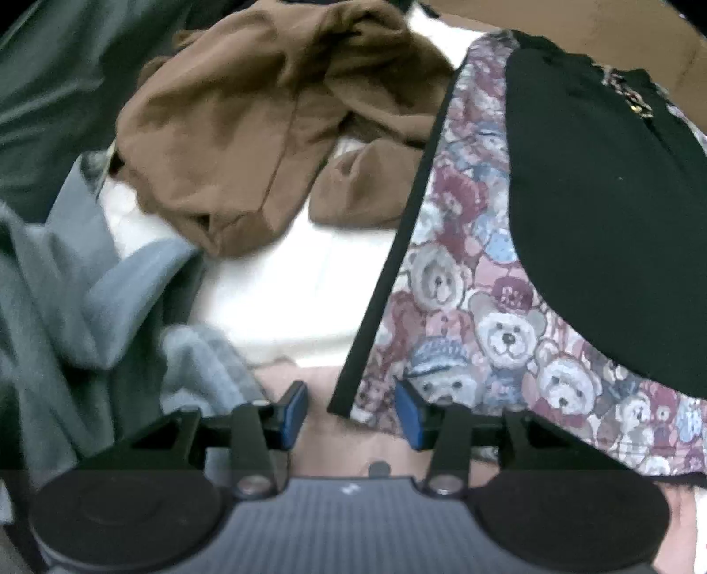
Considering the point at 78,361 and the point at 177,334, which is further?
the point at 177,334

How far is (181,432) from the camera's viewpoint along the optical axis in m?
0.078

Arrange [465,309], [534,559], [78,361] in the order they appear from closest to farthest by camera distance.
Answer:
[534,559] < [78,361] < [465,309]

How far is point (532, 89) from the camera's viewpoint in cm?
25.3

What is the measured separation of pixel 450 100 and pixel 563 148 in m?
0.115

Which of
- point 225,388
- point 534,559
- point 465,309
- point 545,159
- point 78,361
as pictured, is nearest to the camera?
point 534,559

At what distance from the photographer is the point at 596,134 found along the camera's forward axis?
227 millimetres

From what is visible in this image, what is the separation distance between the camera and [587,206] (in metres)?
0.194

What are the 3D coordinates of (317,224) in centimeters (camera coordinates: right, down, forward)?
(-2.2, -5.3, 19.5)

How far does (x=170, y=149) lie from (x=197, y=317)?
114 millimetres

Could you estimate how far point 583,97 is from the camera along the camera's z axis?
0.820ft

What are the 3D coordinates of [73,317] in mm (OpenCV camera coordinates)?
(-124, 3, 107)

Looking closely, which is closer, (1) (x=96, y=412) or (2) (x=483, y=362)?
(1) (x=96, y=412)

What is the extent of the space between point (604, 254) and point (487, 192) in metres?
0.098

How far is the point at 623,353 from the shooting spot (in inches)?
6.07

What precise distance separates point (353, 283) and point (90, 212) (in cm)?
24.1

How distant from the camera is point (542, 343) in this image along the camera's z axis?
0.534ft

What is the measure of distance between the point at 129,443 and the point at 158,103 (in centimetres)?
22.0

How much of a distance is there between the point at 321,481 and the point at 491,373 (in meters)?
0.126

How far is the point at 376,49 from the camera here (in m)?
0.159

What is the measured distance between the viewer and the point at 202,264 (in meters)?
0.180

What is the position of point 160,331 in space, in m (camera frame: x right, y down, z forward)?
(-0.107, 0.011, 0.159)

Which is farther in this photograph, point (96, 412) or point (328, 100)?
point (328, 100)
